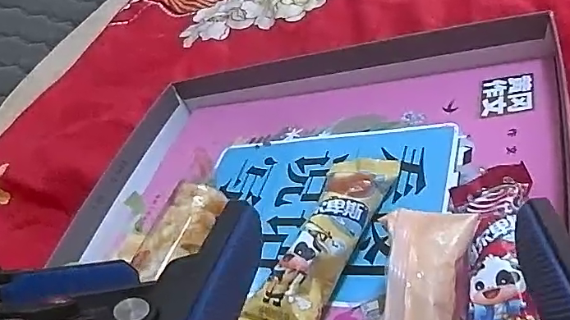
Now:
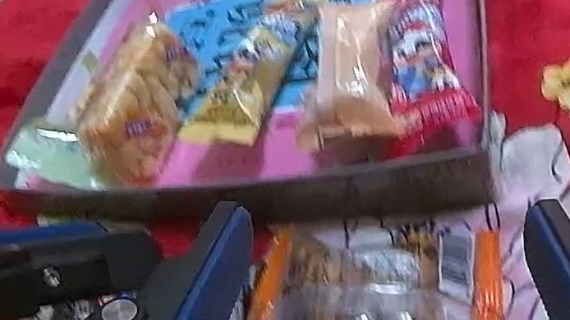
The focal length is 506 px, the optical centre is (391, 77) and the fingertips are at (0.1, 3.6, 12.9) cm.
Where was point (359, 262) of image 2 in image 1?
out of view
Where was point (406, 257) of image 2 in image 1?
out of view
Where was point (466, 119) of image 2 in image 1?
out of view
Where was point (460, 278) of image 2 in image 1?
out of view
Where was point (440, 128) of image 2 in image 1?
out of view
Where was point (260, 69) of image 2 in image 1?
[319, 265]
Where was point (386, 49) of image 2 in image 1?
[462, 277]
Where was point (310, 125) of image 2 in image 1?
out of view
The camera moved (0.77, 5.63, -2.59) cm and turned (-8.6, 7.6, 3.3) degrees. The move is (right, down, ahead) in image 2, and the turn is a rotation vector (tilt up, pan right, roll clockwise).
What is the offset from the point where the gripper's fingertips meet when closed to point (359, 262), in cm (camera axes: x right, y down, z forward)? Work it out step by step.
In image 1: out of view, so can't triangulate
Depth by eye ≈ 15.2 cm
Right of the camera ≈ -1.0 cm
Down from the camera ≈ 5.8 cm
Offset = (right, down, depth) − fingertips = (-1.0, 5.8, 15.2) − (0.1, 3.6, 12.9) = (-1.1, 2.2, 2.3) cm
Between the fingers? no
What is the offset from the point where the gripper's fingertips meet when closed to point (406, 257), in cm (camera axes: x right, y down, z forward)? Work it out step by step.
In image 1: out of view, so can't triangulate
Depth by eye ≈ 15.6 cm
Right of the camera ≈ 0.5 cm
Down from the camera ≈ 5.8 cm
Offset = (right, down, depth) − fingertips = (0.5, 5.8, 15.6) − (0.1, 3.6, 12.9) = (0.4, 2.2, 2.7) cm
Between the fingers? no
